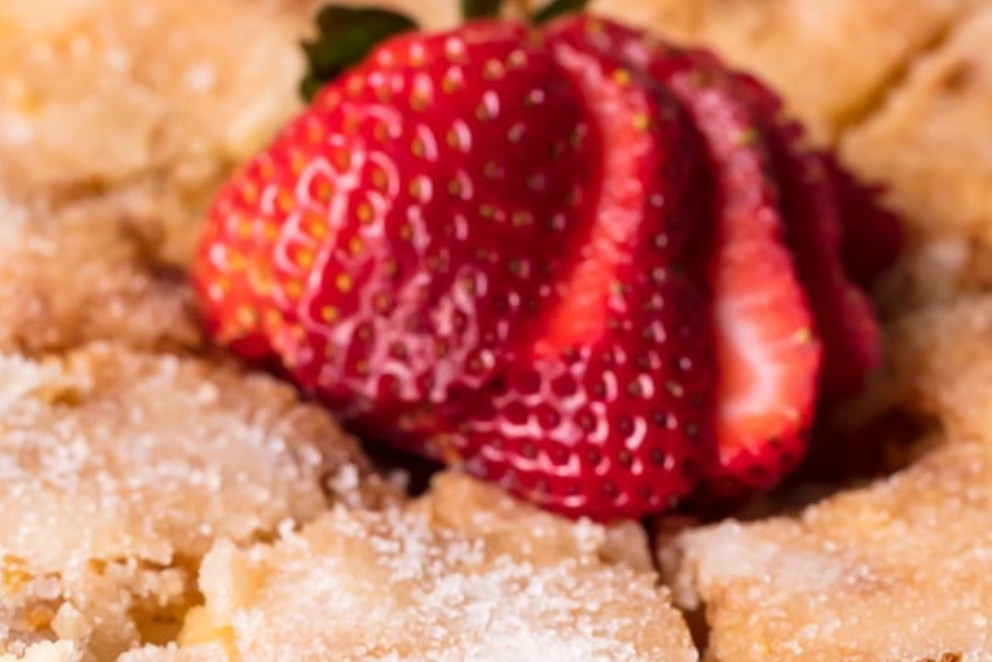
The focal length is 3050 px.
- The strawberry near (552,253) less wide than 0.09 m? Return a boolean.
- True
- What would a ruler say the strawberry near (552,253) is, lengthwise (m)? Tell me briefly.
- 0.051 m end to end.
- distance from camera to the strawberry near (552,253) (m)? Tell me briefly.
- Looks like 0.236 m.
